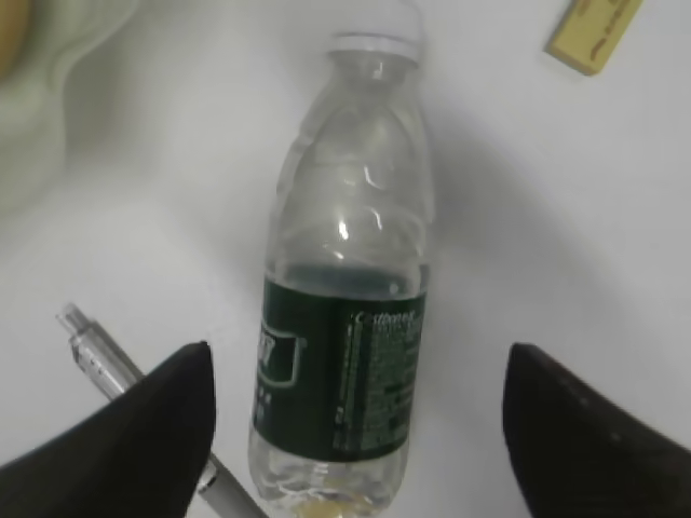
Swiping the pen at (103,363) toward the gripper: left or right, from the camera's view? right
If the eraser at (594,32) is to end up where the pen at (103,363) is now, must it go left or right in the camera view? left
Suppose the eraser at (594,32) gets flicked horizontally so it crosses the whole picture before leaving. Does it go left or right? left
